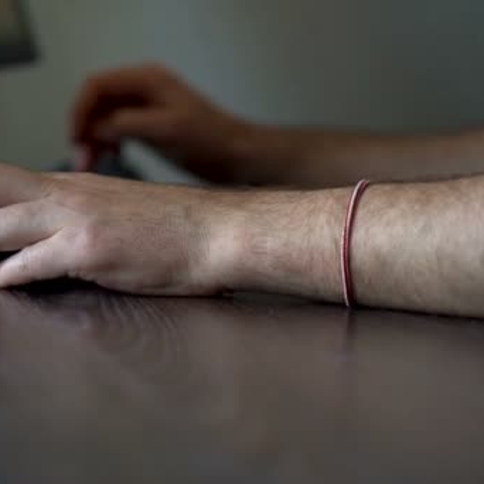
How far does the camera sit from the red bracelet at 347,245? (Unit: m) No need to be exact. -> 0.78 m or so.
